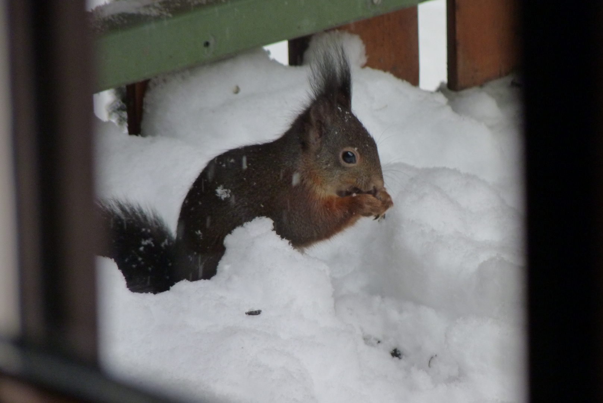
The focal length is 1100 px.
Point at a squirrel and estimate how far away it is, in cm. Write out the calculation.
Pixel: (260, 186)
Opposite edges: (121, 268), (366, 133)
Size in the image = sqrt((366 - 121)^2 + (268 - 133)^2) = 280 px
Real size: about 21.0 cm
Distance from the camera = focal length * real size / size in the image = 1100 * 21.0 / 280 = 82.5 cm
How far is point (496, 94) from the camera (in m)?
1.055
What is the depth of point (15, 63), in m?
0.422
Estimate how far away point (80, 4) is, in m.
0.421
